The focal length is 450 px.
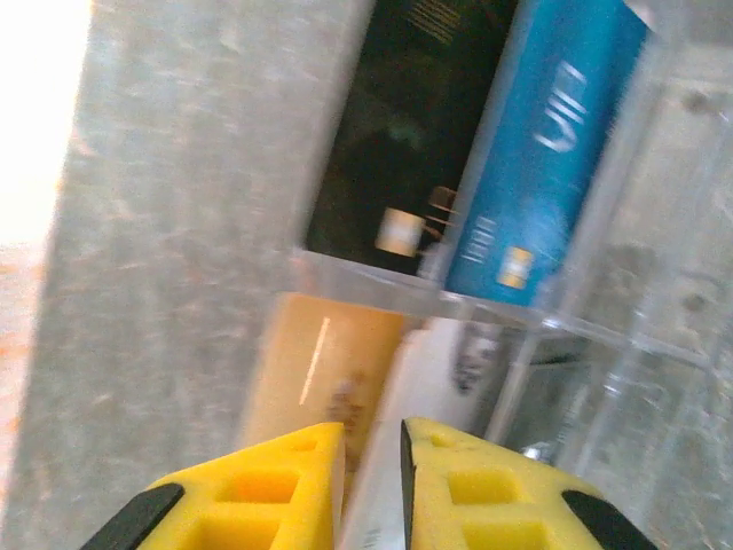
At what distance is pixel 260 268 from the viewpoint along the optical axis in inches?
10.16

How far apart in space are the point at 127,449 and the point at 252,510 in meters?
0.308

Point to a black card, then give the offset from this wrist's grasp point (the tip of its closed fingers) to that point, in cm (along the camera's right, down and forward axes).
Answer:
(401, 127), offset (0.9, -7.1, 1.6)

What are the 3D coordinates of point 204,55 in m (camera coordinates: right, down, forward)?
(-0.098, -0.138, 0.280)

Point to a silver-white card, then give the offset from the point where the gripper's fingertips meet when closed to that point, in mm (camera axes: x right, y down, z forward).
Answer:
[447, 379], offset (22, -7, 28)

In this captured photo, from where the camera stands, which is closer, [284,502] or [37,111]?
[284,502]

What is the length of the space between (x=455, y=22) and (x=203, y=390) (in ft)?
0.815

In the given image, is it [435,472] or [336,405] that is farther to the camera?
[336,405]

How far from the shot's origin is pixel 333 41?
23.6 centimetres

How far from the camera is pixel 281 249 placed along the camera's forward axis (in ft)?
0.825

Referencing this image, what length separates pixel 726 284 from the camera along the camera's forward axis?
0.159 metres

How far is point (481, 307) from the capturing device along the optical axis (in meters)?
0.123

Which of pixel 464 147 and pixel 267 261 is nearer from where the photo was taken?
pixel 464 147

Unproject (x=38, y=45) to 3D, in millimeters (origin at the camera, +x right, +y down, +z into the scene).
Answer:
(-236, -169, 326)

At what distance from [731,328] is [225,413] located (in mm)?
250

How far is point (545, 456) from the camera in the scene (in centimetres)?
14.8

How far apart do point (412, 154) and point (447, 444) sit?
0.069 meters

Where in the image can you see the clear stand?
[641,345]

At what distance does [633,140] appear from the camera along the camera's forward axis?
6.14 inches

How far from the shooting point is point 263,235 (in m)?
0.257
